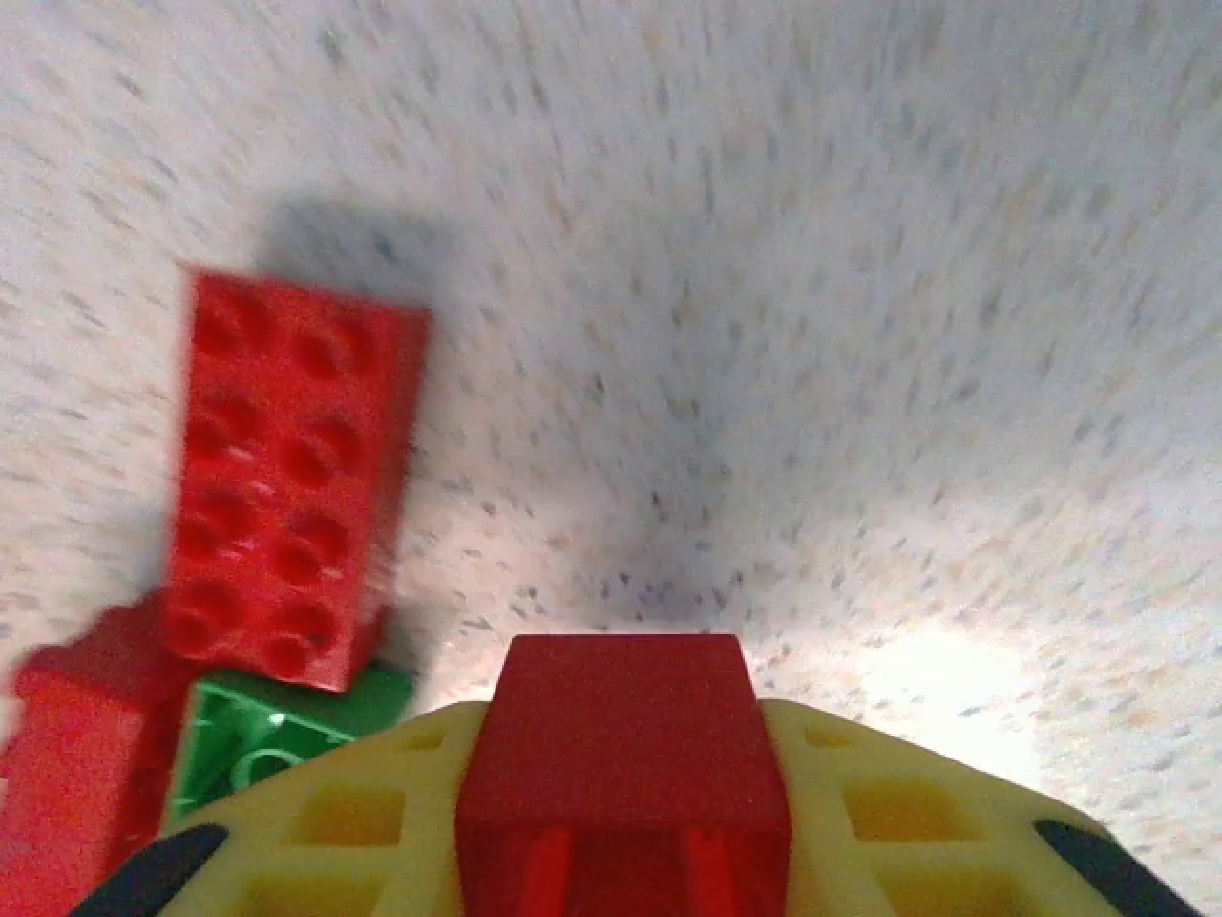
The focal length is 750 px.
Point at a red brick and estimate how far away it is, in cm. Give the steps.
Pixel: (621, 765)
Edges: (466, 775), (779, 775)
Size in the image = 779 - 466 = 313 px
Physical size ~ 3.0 cm
Distance = focal length * physical size / size in the image = 750 * 3.0 / 313 = 7.2 cm
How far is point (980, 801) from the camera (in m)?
0.07
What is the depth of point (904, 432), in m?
0.12
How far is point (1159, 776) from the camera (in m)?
0.14
